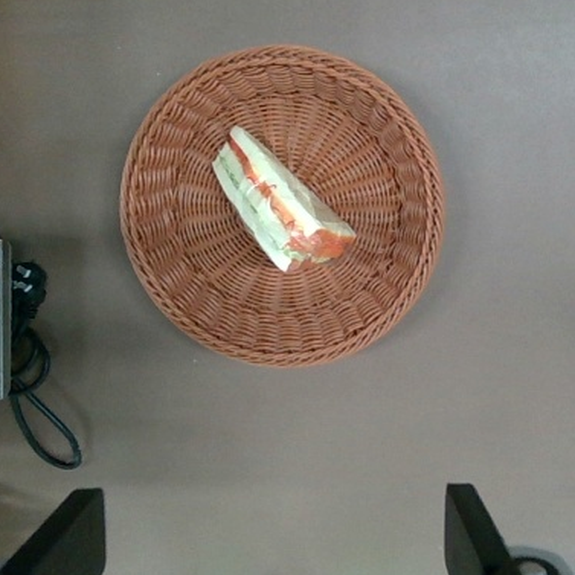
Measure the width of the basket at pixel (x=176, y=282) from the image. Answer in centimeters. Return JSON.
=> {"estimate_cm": 29.1}
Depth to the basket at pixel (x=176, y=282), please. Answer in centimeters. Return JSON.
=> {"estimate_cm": 56.5}
